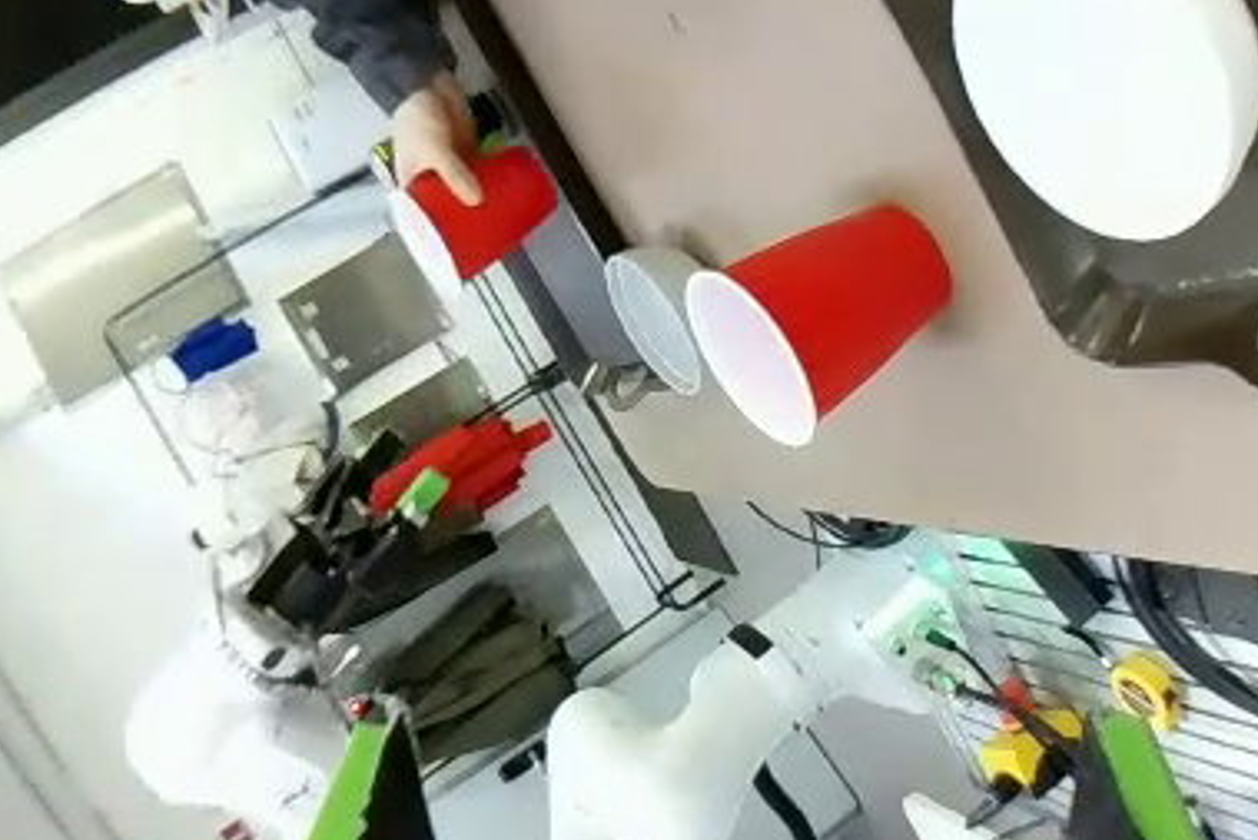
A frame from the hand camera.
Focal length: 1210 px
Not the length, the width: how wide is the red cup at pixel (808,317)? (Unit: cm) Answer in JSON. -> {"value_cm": 7.6}
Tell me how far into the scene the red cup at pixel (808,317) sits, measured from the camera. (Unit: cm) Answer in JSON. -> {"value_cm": 55.0}
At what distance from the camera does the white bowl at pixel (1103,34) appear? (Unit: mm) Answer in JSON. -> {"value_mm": 341}
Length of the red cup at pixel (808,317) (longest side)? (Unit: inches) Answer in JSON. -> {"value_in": 5.2}
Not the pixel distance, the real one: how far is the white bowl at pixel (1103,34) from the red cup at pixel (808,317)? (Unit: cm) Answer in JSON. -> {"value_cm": 23.4}
